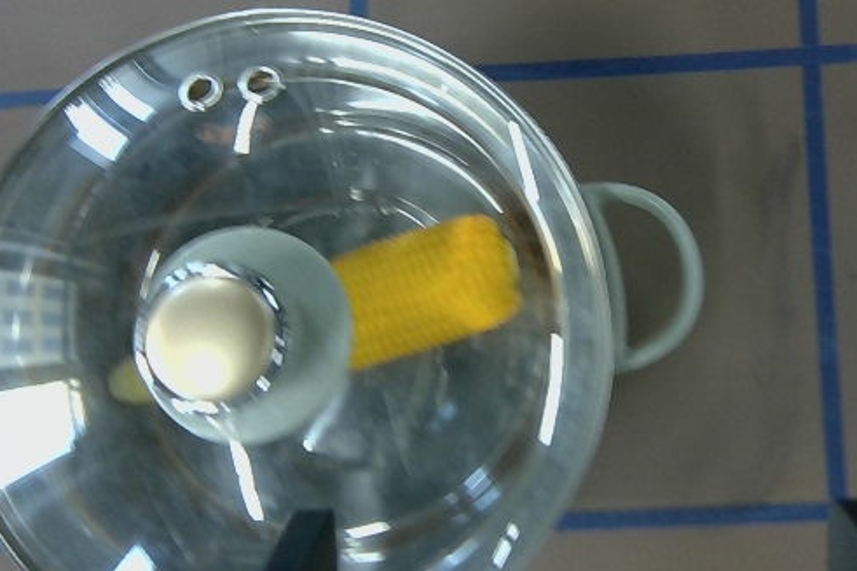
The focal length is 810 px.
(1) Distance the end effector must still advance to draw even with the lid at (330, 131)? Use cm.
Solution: 20.3
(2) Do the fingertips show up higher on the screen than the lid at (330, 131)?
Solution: no
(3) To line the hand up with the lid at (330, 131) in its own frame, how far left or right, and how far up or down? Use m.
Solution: left 0.094, up 0.080
